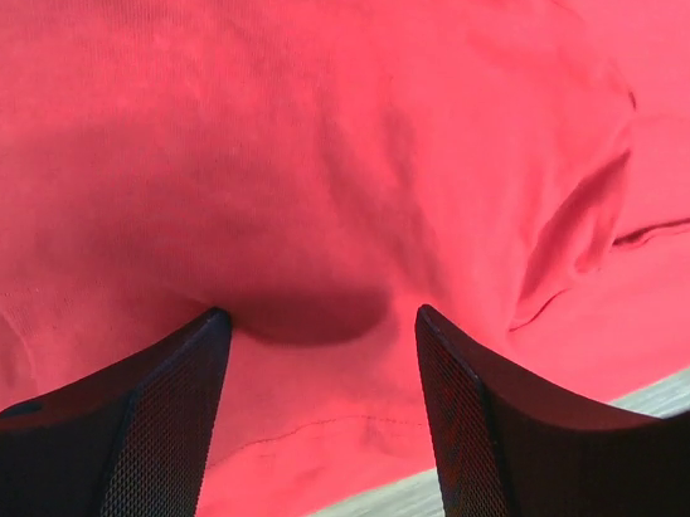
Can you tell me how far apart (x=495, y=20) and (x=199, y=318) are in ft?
0.389

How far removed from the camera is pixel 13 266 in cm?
12.6

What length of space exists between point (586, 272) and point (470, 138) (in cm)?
8.2

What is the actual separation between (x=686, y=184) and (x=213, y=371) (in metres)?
0.199

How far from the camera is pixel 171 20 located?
113 millimetres

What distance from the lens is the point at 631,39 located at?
160mm

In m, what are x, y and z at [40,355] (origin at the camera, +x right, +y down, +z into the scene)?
(-0.087, 0.028, 0.140)

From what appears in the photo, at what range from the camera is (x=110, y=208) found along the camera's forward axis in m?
0.128

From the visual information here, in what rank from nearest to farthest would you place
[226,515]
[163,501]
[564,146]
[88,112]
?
[163,501] < [88,112] < [564,146] < [226,515]

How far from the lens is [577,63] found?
6.18 inches

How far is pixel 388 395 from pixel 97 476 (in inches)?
5.29

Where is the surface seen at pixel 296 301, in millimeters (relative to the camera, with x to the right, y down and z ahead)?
(-15, 14, 157)

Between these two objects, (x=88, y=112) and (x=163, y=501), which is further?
(x=88, y=112)

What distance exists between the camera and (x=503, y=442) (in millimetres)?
69

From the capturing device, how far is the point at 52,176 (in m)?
0.120

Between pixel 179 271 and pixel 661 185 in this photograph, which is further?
pixel 661 185

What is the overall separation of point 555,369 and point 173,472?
0.618 feet

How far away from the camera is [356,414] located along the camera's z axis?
0.193 metres

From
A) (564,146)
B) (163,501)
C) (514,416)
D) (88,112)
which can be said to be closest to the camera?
(514,416)

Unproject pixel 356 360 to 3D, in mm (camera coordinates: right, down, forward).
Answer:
(4, 37, 178)

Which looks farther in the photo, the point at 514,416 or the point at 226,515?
the point at 226,515

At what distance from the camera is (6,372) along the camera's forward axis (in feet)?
0.457

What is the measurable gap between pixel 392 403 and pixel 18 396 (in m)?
0.127
